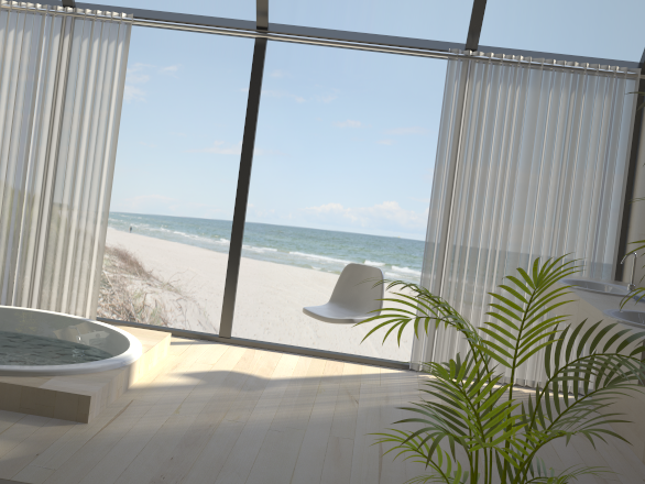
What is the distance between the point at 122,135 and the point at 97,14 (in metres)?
9.96

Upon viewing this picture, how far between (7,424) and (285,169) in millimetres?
12633

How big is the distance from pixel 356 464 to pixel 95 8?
3698 mm

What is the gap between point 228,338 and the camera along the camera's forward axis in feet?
21.5

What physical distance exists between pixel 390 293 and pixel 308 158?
267 cm

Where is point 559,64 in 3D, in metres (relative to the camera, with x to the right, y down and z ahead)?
(1.50, -1.13, 6.18)

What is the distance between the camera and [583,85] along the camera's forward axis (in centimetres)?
614

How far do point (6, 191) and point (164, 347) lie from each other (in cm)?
162

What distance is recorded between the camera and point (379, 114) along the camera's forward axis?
16.6 m

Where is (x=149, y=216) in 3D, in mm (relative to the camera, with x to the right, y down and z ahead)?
(-2939, -438, 16405)

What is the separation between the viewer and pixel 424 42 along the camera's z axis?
6328 mm

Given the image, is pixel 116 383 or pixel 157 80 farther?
pixel 157 80

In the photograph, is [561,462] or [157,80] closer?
[561,462]

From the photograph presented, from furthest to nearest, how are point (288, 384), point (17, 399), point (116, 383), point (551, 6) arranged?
point (551, 6) > point (288, 384) > point (116, 383) > point (17, 399)

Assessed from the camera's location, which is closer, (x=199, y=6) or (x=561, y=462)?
(x=561, y=462)

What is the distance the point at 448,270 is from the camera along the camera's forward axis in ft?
20.7

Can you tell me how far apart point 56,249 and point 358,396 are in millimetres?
2291

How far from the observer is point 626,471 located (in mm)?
4850

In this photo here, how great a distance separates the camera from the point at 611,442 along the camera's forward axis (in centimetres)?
535

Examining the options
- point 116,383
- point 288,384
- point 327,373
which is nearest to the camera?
point 116,383

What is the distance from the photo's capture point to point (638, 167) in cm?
621

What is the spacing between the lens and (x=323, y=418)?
5.03 meters

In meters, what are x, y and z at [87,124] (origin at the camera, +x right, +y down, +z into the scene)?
(-1.57, -0.78, 6.41)
